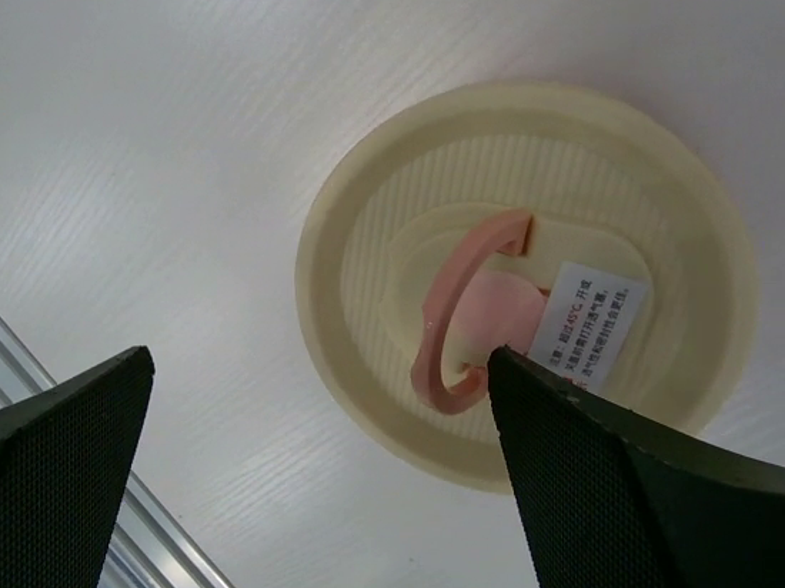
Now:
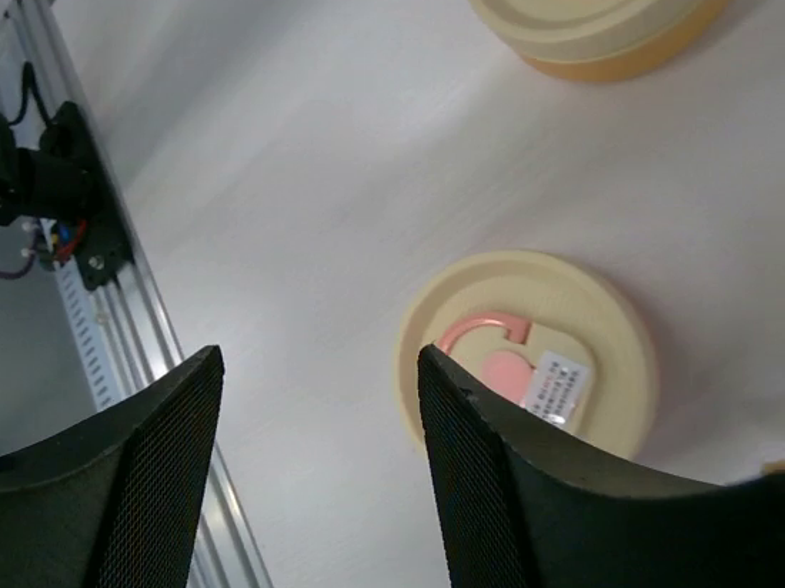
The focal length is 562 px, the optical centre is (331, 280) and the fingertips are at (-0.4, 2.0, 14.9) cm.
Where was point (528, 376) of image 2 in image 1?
[539, 308]
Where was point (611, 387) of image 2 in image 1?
[674, 306]
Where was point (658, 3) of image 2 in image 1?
out of view
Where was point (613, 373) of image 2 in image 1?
[678, 283]
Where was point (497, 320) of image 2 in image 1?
[475, 223]
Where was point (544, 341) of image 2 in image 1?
[560, 247]
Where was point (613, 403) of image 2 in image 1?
[682, 332]
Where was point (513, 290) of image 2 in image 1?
[491, 162]
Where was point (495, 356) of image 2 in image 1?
[480, 282]
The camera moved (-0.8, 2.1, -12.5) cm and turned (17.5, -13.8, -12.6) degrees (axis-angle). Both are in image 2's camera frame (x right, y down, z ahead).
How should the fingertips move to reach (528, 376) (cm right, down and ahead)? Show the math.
In image 1: (539, 308)
Lens distortion: small
Corrected for the turn = (539, 308) rotated by (-17.5, 13.8, 12.6) degrees = (703, 579)
Shift in y = 579 - 376 = 203 px
Pixels from centre = 579 - 280 = 299 px
Depth = (focal length × move down - pixels from centre × move ahead) / shift = (562 × 2.1 - 299 × (-12.5)) / 203 = (1180.2 - (-3737.5)) / 203 = 4917.7 / 203 = 24.2 cm
Right of the camera = (x - centre x) × depth / focal length = (528 - 331) × 24.2 / 562 = 8.5 cm
Down from the camera = (y - centre y) × depth / focal length = (376 - 280) × 24.2 / 562 = 4.1 cm
Offset = (right, down, depth) - fingertips = (8.5, 4.1, 24.2) - (-0.4, 2.0, 14.9) = (8.9, 2.1, 9.3) cm
Would closing now pinch that exact spot? no
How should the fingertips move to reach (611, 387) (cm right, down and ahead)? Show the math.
In image 1: (674, 306)
Lens distortion: small
Corrected for the turn = (674, 306) rotated by (-17.5, 13.8, 12.6) degrees = (905, 633)
Shift in x = 905 - 611 = 294 px
Pixels from centre = 905 - 331 = 574 px
Depth = (focal length × move right - pixels from centre × move ahead) / shift = (562 × (-0.8) - 574 × (-12.5)) / 294 = (-449.6 - (-7175)) / 294 = 6725.4 / 294 = 22.9 cm
Right of the camera ≈ 11.6 cm
Down from the camera ≈ 4.4 cm
Offset = (right, down, depth) - fingertips = (11.6, 4.4, 22.9) - (-0.4, 2.0, 14.9) = (12.0, 2.4, 8.0) cm
Would closing now pinch that exact spot? no
